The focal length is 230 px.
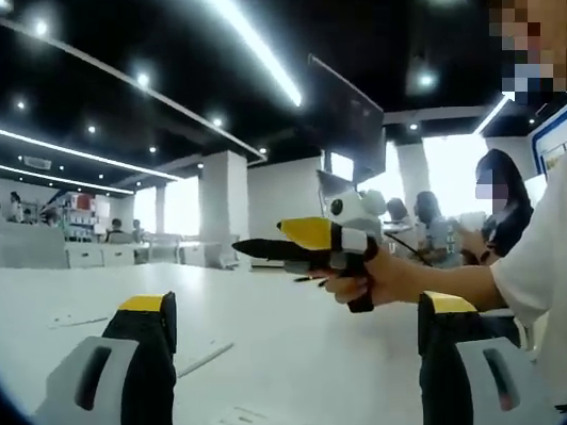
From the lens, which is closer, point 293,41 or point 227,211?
point 293,41

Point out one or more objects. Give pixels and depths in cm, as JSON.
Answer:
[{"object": "counter", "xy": [297, 369], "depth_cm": 21.1}, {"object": "thin white strip", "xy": [206, 360], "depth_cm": 22.4}]

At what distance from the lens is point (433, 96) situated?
2843mm

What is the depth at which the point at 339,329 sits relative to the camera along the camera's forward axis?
30.9 cm

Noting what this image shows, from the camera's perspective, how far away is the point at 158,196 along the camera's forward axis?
215.08 inches

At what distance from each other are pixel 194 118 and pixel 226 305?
143.06 inches

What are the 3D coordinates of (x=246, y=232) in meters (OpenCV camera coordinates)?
(-0.796, 0.438, 4.849)

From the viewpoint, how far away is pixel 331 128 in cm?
89.9

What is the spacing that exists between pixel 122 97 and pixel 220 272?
3401mm

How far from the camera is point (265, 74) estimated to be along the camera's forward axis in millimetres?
2641

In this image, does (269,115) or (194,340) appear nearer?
(194,340)

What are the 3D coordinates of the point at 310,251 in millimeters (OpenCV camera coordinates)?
(36, 53, 302)

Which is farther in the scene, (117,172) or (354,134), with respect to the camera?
(117,172)

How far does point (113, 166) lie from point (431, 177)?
7.342 metres

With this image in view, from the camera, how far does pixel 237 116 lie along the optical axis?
3608 mm

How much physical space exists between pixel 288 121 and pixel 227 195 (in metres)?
1.894

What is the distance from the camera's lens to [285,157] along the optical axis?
536.0cm

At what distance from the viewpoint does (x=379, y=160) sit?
48.66 inches
